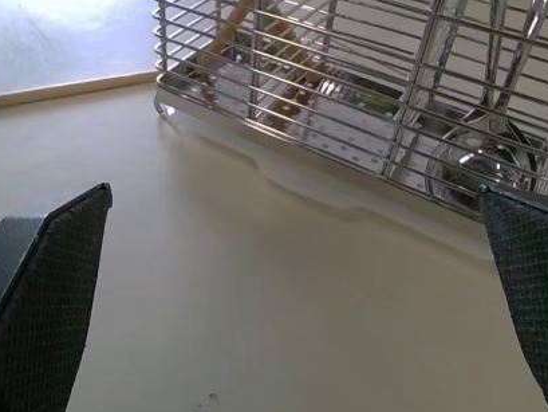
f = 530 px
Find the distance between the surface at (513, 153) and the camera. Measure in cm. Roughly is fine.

Looks like 24 centimetres.

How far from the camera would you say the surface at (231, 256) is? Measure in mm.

I'd estimate 243 millimetres.

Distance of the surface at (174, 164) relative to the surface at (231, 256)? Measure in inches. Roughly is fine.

About 3 inches.

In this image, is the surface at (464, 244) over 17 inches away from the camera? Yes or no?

No.

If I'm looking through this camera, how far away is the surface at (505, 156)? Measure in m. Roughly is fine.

The depth is 0.25 metres.

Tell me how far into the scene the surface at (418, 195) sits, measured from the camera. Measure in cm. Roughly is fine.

25 centimetres or so.

